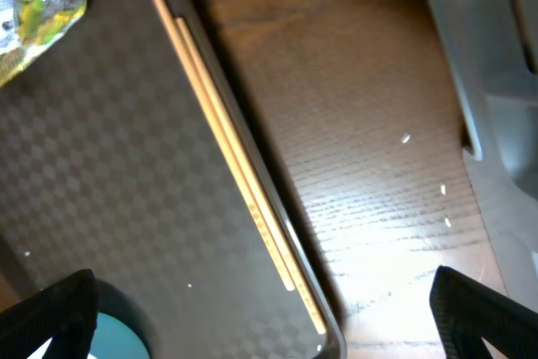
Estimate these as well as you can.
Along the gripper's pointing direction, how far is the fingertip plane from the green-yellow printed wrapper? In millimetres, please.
178
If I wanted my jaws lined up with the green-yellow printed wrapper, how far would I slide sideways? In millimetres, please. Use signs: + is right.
-188
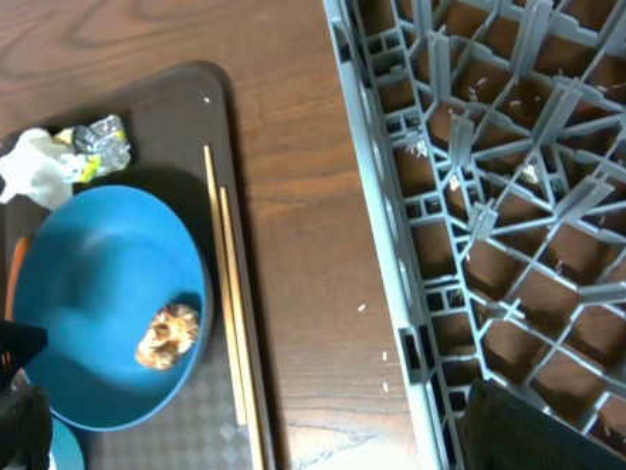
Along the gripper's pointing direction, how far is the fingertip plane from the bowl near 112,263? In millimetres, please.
320
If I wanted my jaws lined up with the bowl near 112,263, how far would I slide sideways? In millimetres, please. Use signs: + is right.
-143
